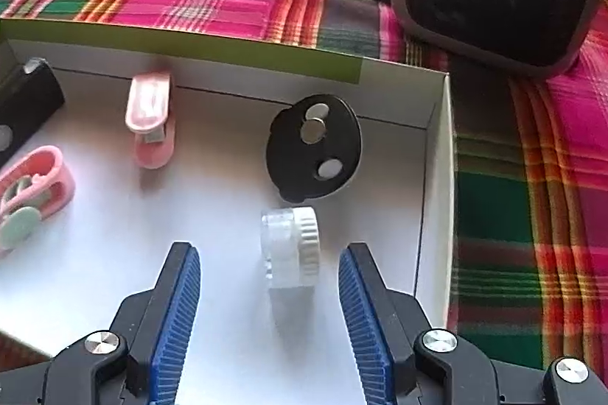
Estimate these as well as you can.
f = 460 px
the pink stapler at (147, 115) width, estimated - 2.0cm
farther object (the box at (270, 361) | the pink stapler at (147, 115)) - the pink stapler
